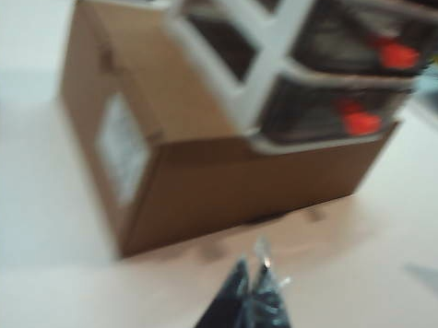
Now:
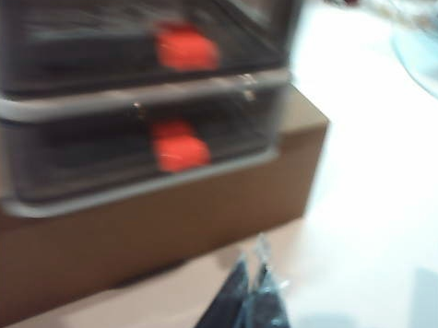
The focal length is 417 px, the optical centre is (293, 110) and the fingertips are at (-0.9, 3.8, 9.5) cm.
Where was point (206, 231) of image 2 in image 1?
[306, 192]
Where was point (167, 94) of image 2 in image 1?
[370, 83]
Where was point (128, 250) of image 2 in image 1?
[267, 195]
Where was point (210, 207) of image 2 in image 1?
[320, 173]
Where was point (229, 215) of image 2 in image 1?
[323, 182]
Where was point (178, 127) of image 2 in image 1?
[358, 107]
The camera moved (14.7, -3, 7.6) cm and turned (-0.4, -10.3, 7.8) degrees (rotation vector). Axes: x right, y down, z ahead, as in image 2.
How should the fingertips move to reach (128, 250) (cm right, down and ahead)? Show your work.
Same point in image 1: (267, 195)
Lens distortion: small
With the camera's turn undone = (267, 195) rotated by (0.4, 10.3, -7.8) degrees = (354, 190)
Disparity in x = 354 - 128 = 226 px
Pixels from centre = 354 - 293 = 61 px
Depth = (focal length * move right - pixels from centre * move ahead) / disparity = (417 * 14.7 - 61 * 7.6) / 226 = (6129.9 - 463.6) / 226 = 5666.3 / 226 = 25.1 cm
Right of the camera ~ -9.8 cm
Down from the camera ~ 8.3 cm
From the fingertips = (right, down, depth) - fingertips = (-9.8, 8.3, 25.1) - (-0.9, 3.8, 9.5) = (-8.9, 4.5, 15.6) cm
Between the fingers? no
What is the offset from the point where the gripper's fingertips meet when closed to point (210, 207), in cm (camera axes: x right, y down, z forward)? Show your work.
Same point in image 1: (320, 173)
Lens distortion: small
With the camera's turn undone = (320, 173) rotated by (0.4, 10.3, -7.8) degrees = (405, 162)
Disparity in x = 405 - 210 = 195 px
Pixels from centre = 405 - 293 = 112 px
Depth = (focal length * move right - pixels from centre * move ahead) / disparity = (417 * 14.7 - 112 * 7.6) / 195 = (6129.9 - 851.2) / 195 = 5278.7 / 195 = 27.1 cm
Right of the camera = (x - centre x) * depth / focal length = (210 - 293) * 27.1 / 417 = -5.4 cm
Down from the camera = (y - centre y) * depth / focal length = (207 - 110) * 27.1 / 417 = 6.3 cm
From the fingertips = (right, down, depth) - fingertips = (-5.4, 6.3, 27.1) - (-0.9, 3.8, 9.5) = (-4.5, 2.5, 17.6) cm
Between the fingers? no
